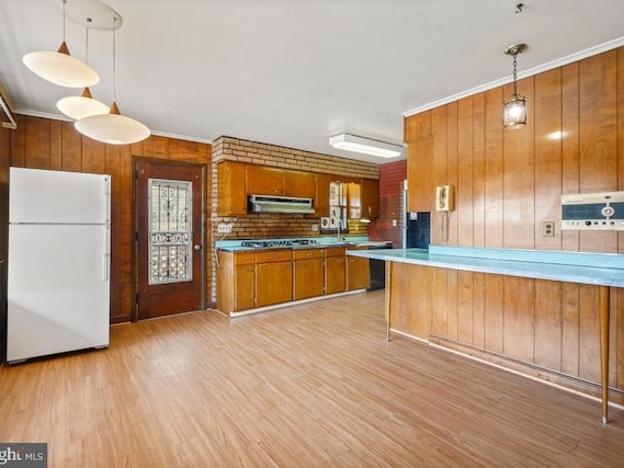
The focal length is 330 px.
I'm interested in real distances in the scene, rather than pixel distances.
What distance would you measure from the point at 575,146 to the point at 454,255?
4.42 ft

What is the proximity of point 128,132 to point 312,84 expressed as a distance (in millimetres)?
1729

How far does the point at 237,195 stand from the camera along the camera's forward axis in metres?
4.83

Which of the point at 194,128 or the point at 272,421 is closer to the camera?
the point at 272,421

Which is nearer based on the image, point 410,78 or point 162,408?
point 162,408

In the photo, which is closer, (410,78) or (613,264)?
(613,264)

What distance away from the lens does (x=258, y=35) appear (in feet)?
7.42

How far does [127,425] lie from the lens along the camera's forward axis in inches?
84.4

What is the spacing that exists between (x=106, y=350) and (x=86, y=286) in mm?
697

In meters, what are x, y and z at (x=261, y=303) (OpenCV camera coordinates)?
(-0.73, 1.01, 4.83)

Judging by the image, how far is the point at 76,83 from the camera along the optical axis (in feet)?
5.51

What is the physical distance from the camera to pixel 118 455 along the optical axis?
73.6 inches

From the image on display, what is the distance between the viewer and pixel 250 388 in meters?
2.61

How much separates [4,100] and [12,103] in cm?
24

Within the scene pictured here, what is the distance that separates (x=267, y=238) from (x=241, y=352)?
8.12 feet

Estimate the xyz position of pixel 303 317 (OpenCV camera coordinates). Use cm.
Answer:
(-12, 116, 456)

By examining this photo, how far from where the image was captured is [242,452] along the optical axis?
1873 mm

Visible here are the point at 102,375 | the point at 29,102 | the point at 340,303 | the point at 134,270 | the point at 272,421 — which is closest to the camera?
the point at 272,421

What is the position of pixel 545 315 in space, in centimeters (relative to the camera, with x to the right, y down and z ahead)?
(191, 66, 262)

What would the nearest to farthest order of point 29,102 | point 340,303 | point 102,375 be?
point 102,375, point 29,102, point 340,303

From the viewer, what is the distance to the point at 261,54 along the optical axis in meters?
2.50

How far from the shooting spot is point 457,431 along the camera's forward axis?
6.61ft

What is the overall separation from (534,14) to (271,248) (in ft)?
12.6
